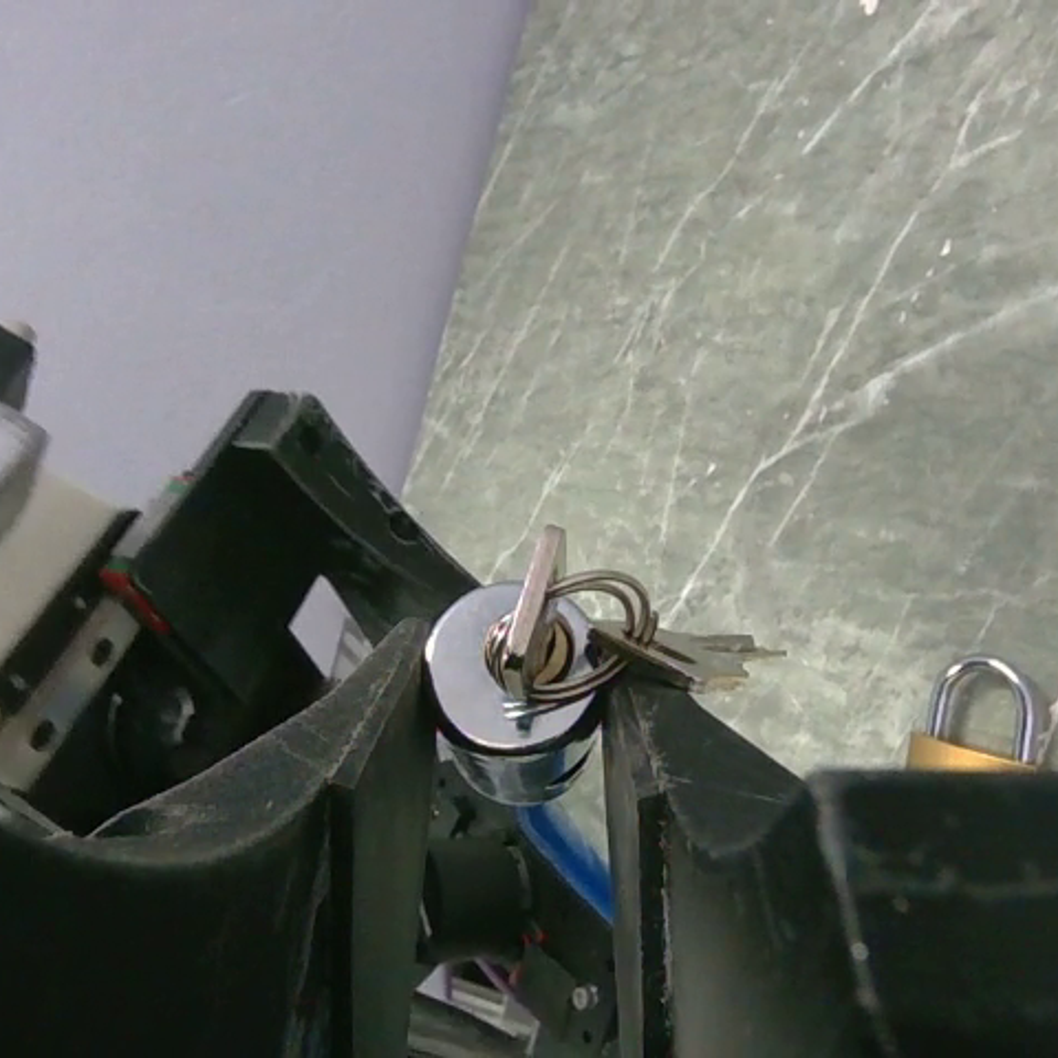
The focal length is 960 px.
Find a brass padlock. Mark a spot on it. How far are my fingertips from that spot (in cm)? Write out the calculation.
Where the fingertips would meet: pixel (528, 645), depth ≈ 14.9 cm
Brass padlock: pixel (935, 739), depth ≈ 33.9 cm
Forward = object depth − fingertip depth = 33.9 − 14.9 = 19.0 cm
Right of the fingertips ≈ 13.7 cm
Down from the fingertips ≈ 5.8 cm
Total distance = √(forward² + right² + down²) = √(19.0² + 13.7² + 5.8²) = 24.1 cm
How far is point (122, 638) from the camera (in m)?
0.203
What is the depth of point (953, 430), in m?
0.364
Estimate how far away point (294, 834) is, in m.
0.069
